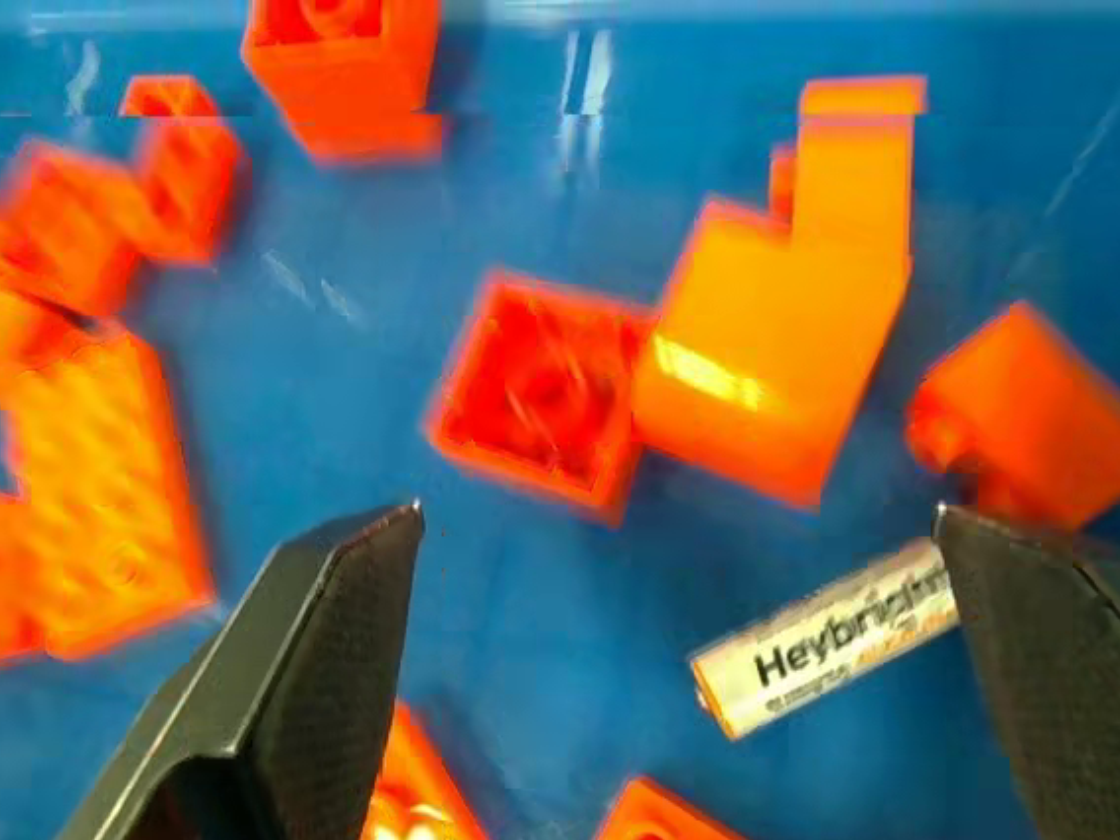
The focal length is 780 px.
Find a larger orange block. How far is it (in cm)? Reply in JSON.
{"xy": [1012, 413], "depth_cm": 10.9}
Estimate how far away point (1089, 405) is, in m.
0.11
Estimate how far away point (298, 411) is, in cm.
16.2
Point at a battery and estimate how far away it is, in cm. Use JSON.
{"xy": [872, 616], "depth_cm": 11.7}
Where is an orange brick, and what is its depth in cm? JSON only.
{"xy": [115, 557], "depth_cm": 15.1}
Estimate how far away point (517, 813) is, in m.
0.13
